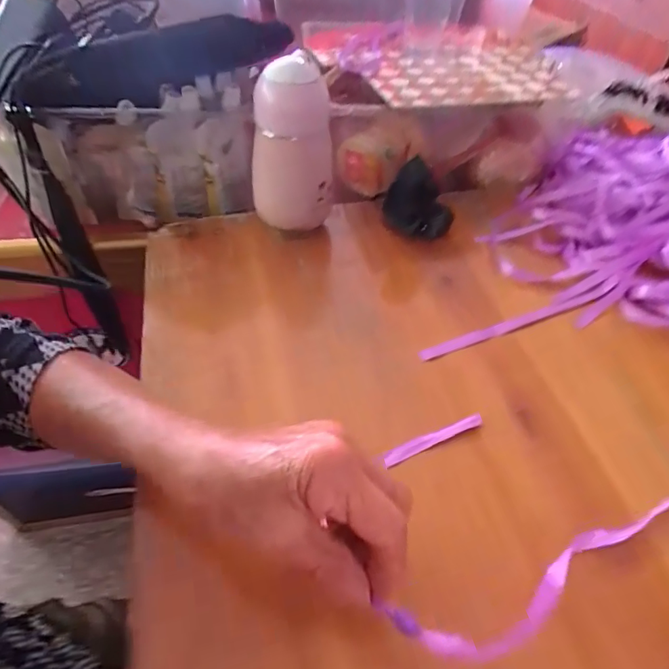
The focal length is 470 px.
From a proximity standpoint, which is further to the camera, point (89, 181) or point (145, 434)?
point (89, 181)

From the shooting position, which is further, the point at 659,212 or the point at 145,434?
the point at 659,212

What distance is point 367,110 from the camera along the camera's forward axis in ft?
1.570

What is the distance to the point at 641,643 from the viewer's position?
0.245 meters

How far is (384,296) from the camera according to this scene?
1.803ft

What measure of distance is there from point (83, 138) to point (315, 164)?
252mm

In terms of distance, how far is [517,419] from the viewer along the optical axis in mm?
338

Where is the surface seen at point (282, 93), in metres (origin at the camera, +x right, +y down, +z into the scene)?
(-0.042, -0.194, 0.378)

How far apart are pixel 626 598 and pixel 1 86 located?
2.012ft

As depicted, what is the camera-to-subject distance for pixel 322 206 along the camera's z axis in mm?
449

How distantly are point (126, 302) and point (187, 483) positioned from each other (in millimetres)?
393

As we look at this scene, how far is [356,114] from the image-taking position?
483 millimetres

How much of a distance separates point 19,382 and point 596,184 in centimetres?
54.7

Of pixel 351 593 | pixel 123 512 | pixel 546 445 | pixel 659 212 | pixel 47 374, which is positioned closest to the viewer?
pixel 351 593

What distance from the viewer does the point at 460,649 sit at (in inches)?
7.99

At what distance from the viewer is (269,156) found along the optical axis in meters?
0.404

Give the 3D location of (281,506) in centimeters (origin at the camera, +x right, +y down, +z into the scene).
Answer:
(-2.2, 7.2, 19.7)

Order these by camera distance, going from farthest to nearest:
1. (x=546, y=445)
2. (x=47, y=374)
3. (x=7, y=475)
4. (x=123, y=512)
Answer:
(x=123, y=512)
(x=7, y=475)
(x=546, y=445)
(x=47, y=374)

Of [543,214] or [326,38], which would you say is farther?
[326,38]

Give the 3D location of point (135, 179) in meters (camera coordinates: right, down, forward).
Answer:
(-0.215, -0.167, 0.505)

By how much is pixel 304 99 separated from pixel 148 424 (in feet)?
0.935

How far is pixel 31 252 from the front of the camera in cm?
48.8

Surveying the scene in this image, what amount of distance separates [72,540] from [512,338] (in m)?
1.007
